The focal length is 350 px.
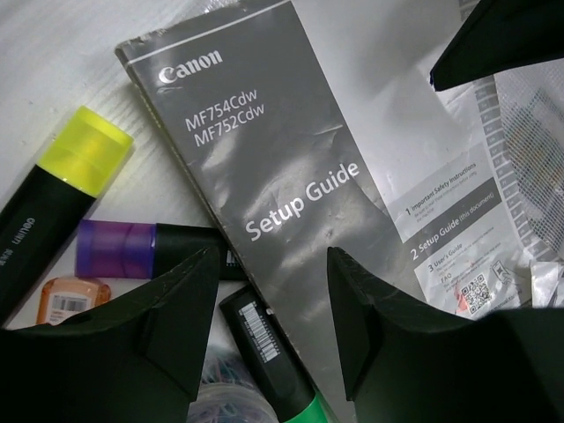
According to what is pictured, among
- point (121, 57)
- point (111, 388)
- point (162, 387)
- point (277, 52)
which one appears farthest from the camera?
point (277, 52)

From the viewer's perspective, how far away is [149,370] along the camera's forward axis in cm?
7.4

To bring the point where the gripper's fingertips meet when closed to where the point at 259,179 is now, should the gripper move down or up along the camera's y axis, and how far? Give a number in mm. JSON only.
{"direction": "up", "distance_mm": 34}

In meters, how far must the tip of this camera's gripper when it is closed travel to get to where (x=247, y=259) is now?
0.02

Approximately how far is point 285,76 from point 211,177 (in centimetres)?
6.3

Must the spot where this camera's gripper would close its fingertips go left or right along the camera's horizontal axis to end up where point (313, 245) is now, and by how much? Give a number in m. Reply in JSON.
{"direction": "right", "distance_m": 0.021}

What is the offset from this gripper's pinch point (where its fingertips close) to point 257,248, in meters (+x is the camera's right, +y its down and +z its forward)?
(-0.007, 0.000, 0.020)

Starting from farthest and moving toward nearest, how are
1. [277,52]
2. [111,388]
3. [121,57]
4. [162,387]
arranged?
[277,52] > [121,57] > [162,387] > [111,388]

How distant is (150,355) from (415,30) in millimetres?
203

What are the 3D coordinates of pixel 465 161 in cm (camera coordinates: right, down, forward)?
(11.3, -3.4, 21.3)

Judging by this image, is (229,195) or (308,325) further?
(308,325)

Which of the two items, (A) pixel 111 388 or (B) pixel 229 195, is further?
(B) pixel 229 195

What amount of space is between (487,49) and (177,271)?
15.3 cm

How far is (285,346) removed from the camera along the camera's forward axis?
186mm

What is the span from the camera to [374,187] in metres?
0.19

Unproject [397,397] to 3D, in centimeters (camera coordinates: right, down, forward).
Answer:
(2.1, 3.4, 6.3)

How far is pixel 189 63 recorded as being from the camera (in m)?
0.15

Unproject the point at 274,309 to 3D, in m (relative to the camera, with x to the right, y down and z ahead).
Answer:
(-0.005, 0.048, 0.176)

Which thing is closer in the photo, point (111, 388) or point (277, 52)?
point (111, 388)

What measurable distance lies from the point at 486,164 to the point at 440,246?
6.2 centimetres

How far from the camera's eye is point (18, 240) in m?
0.14

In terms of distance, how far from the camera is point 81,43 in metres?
0.16

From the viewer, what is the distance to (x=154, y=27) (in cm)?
17.1

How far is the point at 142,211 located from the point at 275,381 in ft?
0.37

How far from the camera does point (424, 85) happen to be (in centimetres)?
19.6

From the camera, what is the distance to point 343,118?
0.597 feet

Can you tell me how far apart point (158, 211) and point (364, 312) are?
0.13 metres
